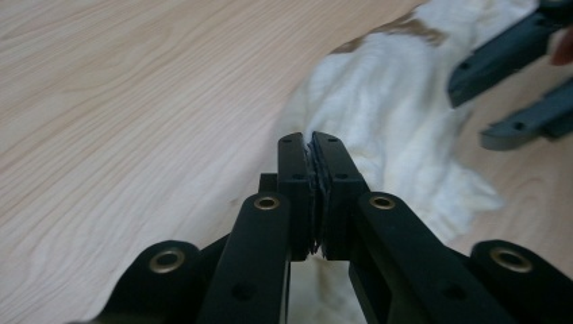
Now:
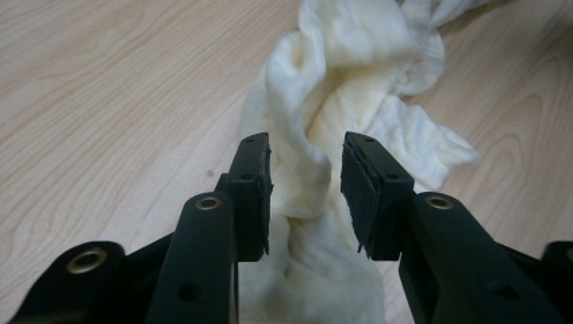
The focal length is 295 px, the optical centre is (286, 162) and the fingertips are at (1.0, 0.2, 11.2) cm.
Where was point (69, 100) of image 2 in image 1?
[94, 115]
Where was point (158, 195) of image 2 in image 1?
[181, 221]
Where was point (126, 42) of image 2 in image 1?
[153, 58]
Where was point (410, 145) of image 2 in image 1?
[437, 189]
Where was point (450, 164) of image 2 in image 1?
[474, 209]
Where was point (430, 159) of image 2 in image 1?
[456, 205]
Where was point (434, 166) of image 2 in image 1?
[460, 211]
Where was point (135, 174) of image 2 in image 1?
[159, 198]
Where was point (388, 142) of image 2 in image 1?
[413, 183]
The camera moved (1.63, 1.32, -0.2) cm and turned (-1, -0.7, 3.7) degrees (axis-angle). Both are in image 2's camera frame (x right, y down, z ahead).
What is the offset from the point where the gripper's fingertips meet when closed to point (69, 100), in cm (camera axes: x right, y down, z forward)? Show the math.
Match in image 1: (94, 115)
Lens distortion: small
Corrected for the turn = (94, 115) rotated by (1, 0.7, -3.7) degrees = (96, 122)
Disparity in x = 96 − 69 = 27 px
Pixels from centre = 96 − 286 = -190 px
Depth = (focal length × move right − pixels from centre × move ahead) / disparity = (295 × 1.63 − (-190) × (-0.2)) / 27 = (480.85 − 38) / 27 = 442.85 / 27 = 16.4 cm
Right of the camera = (x − centre x) × depth / focal length = (69 − 286) × 16.4 / 295 = -12.1 cm
Down from the camera = (y − centre y) × depth / focal length = (100 − 162) × 16.4 / 295 = -3.4 cm
Offset = (right, down, depth) − fingertips = (-12.1, -3.4, 16.4) − (1.0, 0.2, 11.2) = (-13.1, -3.6, 5.2) cm
Between the fingers? no
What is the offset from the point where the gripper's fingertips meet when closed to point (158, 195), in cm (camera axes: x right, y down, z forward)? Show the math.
Match in image 1: (181, 221)
Lens distortion: small
Corrected for the turn = (181, 221) rotated by (1, 0.7, -3.7) degrees = (189, 222)
Disparity in x = 189 − 158 = 31 px
Pixels from centre = 189 − 286 = -97 px
Depth = (focal length × move right − pixels from centre × move ahead) / disparity = (295 × 1.63 − (-97) × (-0.2)) / 31 = (480.85 − 19.4) / 31 = 461.45 / 31 = 14.9 cm
Right of the camera = (x − centre x) × depth / focal length = (158 − 286) × 14.9 / 295 = -6.5 cm
Down from the camera = (y − centre y) × depth / focal length = (195 − 162) × 14.9 / 295 = 1.7 cm
Offset = (right, down, depth) − fingertips = (-6.5, 1.7, 14.9) − (1.0, 0.2, 11.2) = (-7.5, 1.5, 3.7) cm
Between the fingers? no
